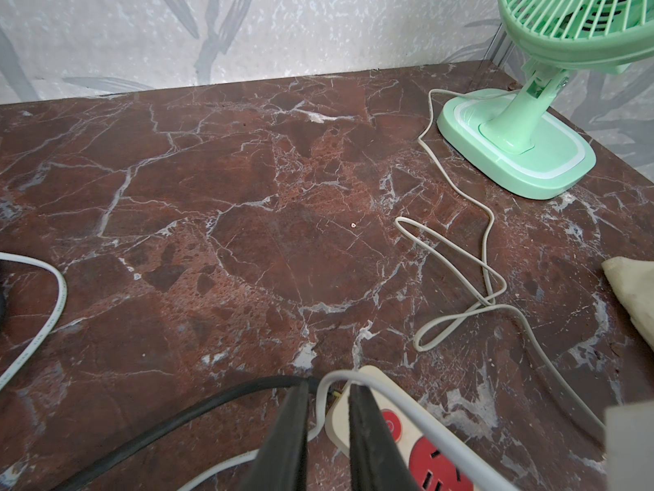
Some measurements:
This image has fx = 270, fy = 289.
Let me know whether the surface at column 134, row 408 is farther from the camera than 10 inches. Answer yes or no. No.
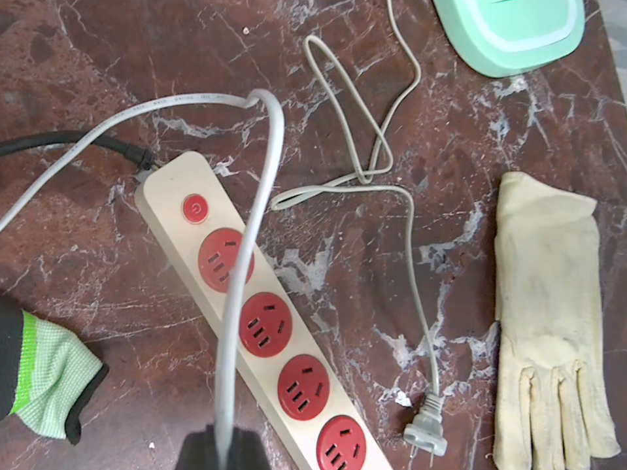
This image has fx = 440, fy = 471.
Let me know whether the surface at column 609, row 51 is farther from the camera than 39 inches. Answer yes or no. No.
